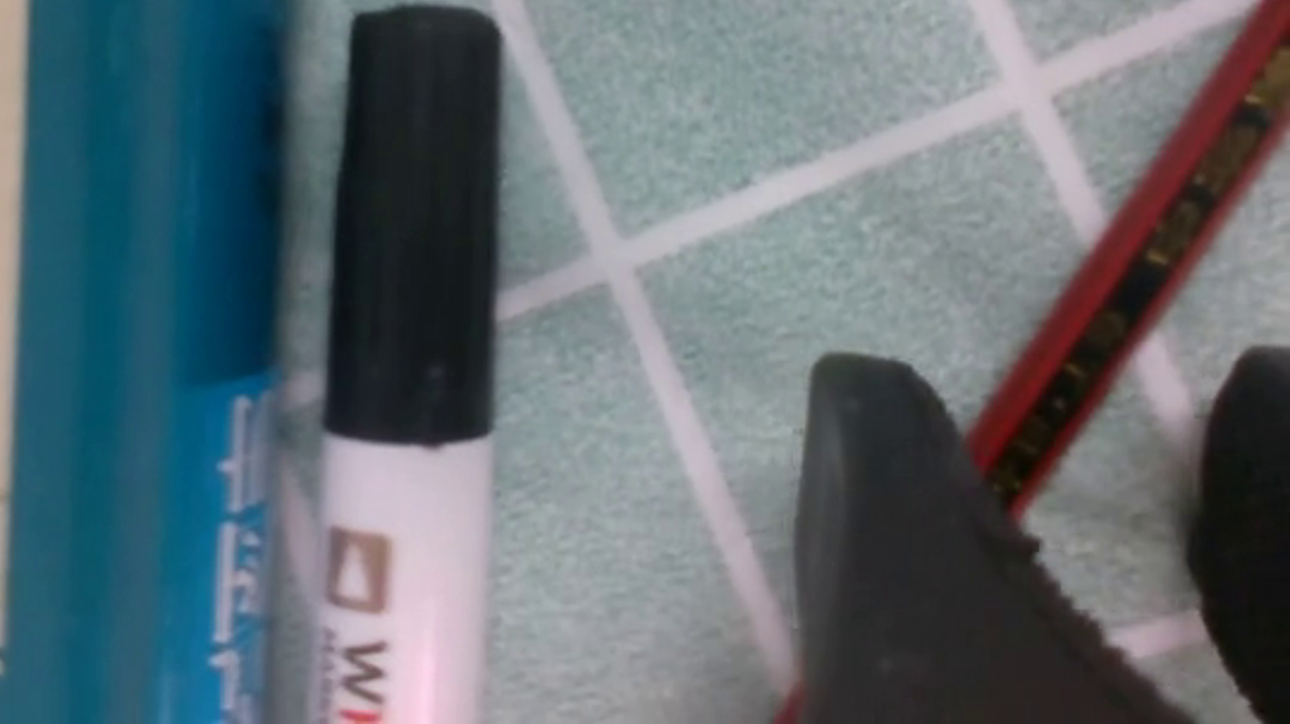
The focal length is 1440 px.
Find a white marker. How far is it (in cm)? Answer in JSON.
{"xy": [409, 393], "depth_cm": 12.8}
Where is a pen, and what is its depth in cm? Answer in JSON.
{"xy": [1135, 271], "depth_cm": 12.6}
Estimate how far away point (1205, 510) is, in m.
0.118
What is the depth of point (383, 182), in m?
0.129
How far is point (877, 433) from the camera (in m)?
0.097
